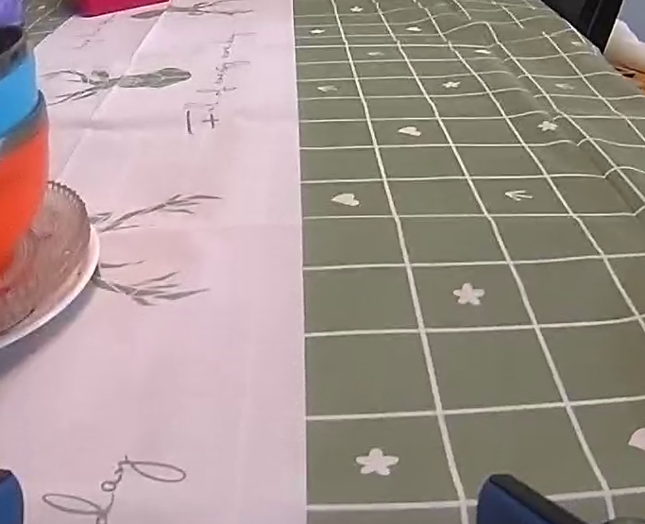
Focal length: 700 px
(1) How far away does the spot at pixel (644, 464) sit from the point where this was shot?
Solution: Approximately 222 mm
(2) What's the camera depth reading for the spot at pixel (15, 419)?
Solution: Approximately 243 mm
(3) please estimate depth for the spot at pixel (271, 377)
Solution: Approximately 266 mm
